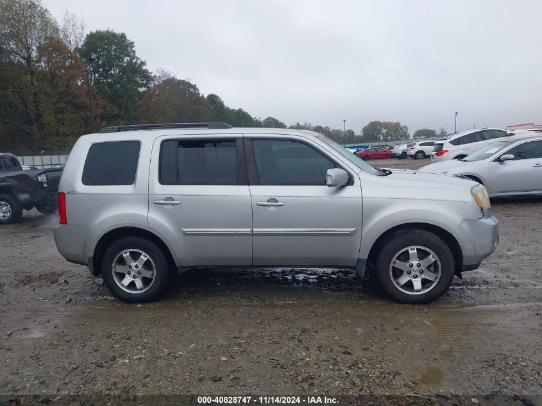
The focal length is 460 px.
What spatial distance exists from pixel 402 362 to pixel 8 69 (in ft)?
158

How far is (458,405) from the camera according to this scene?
3.02 metres

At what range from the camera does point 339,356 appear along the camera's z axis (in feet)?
12.1

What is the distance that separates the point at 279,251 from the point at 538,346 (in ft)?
8.00

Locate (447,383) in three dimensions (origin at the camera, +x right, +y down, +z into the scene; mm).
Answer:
(1257, 1289, 3258)

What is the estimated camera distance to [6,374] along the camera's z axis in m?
3.57

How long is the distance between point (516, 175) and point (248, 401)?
31.0 ft

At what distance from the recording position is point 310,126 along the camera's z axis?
69.2 metres

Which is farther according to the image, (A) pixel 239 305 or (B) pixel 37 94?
(B) pixel 37 94

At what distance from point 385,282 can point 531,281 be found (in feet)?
6.81

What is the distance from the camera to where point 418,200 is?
4.59m

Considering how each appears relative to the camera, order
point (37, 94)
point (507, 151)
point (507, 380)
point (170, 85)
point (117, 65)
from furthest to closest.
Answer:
point (170, 85), point (117, 65), point (37, 94), point (507, 151), point (507, 380)

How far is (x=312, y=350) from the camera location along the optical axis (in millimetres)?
3797

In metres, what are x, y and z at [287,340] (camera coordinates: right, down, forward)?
(0.15, 1.20, 3.99)

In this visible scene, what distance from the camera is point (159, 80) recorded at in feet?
220

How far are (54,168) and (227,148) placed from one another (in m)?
8.38

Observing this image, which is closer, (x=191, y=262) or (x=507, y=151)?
(x=191, y=262)

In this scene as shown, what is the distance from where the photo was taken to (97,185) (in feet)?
16.2

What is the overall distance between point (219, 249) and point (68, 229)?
1.66 meters

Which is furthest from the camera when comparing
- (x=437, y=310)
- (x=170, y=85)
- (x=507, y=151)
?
(x=170, y=85)

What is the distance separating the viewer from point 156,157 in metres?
4.91

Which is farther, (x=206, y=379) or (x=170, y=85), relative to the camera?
(x=170, y=85)

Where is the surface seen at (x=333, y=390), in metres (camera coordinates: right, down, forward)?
(0.44, 1.32, 3.22)
